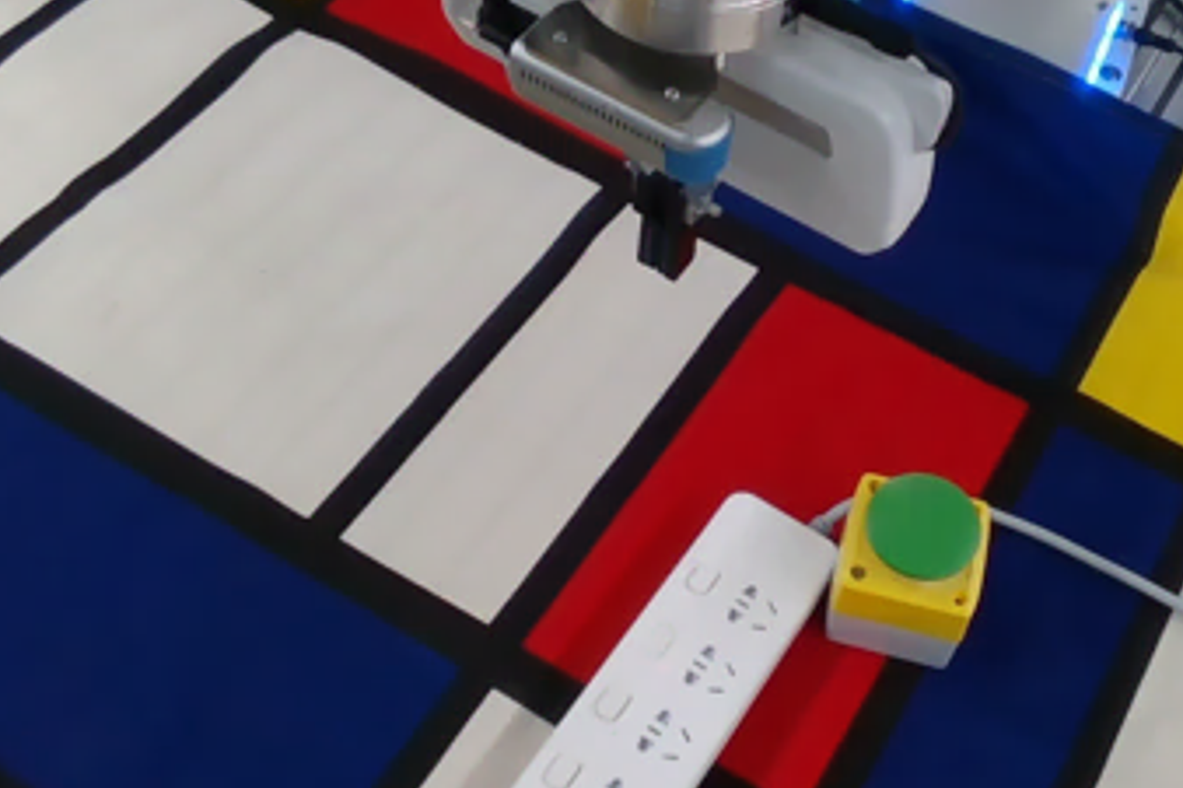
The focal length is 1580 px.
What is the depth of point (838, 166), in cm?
55.1
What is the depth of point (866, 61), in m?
0.53
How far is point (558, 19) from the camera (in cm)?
58.4
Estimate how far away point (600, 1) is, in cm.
52.1
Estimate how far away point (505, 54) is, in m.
0.61
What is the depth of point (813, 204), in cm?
57.2
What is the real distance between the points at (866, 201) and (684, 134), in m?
0.08
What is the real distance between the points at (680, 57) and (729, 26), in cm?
3.5
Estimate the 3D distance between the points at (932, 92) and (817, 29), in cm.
4.4
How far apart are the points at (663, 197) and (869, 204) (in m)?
0.11
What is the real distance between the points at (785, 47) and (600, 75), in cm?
8.3
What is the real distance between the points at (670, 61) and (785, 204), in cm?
7.2
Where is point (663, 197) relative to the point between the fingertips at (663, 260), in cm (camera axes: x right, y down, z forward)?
0.3, -2.4, -4.8
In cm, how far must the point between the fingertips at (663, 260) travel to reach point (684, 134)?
10.8
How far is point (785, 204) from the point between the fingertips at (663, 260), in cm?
11.6
